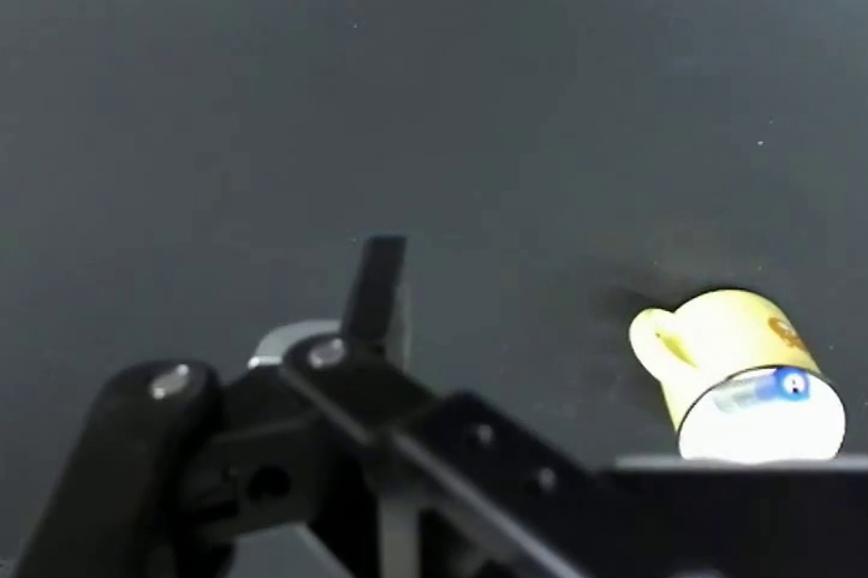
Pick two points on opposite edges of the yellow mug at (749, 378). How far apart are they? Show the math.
True size ≈ 8.7 cm
Endpoints: (670, 414), (807, 352)
Size in the image = √((807 - 670)² + (414 - 352)²) = 150 px
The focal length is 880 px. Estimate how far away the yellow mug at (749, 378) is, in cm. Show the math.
Depth = focal length · true size / size in the image = 880 · 8.7 / 150 = 51.0 cm
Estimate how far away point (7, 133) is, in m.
0.498
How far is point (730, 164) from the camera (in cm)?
51.8
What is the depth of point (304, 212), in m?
0.524
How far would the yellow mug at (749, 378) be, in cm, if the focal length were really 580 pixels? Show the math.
Depth = focal length · true size / size in the image = 580 · 8.7 / 150 = 33.6 cm
